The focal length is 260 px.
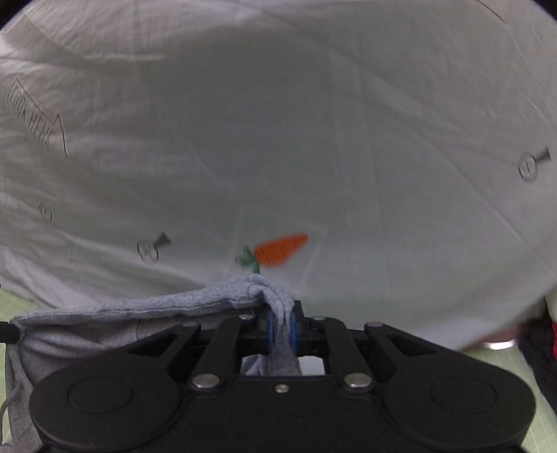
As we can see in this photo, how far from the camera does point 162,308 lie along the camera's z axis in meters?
0.136

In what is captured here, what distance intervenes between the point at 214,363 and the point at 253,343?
0.094 feet

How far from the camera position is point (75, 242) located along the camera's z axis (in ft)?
0.894

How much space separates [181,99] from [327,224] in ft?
0.532

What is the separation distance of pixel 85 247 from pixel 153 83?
0.799 feet

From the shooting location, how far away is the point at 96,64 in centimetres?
13.8

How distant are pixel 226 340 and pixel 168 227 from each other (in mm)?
202

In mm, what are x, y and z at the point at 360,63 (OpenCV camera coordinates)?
(52, -122, 142)

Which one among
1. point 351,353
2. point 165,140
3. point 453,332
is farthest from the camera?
point 453,332

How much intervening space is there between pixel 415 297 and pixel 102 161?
35.7 cm

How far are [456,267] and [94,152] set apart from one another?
388 mm

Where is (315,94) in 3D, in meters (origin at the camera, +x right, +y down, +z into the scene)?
(0.022, -0.103, 0.160)

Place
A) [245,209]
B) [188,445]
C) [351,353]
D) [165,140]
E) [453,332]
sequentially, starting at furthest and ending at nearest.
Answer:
[453,332]
[245,209]
[165,140]
[351,353]
[188,445]

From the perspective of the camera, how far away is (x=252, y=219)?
0.233m

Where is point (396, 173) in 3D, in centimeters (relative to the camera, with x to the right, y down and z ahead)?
(9.0, -5.5, 19.0)

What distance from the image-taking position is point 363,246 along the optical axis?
0.235m

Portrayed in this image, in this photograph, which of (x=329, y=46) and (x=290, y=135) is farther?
(x=290, y=135)

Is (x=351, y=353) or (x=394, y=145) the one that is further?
(x=394, y=145)

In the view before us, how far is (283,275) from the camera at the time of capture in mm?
263

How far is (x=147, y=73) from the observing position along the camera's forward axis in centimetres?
14.9

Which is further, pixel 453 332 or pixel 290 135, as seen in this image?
pixel 453 332

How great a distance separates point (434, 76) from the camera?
0.454ft

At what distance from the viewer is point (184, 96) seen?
0.164 metres
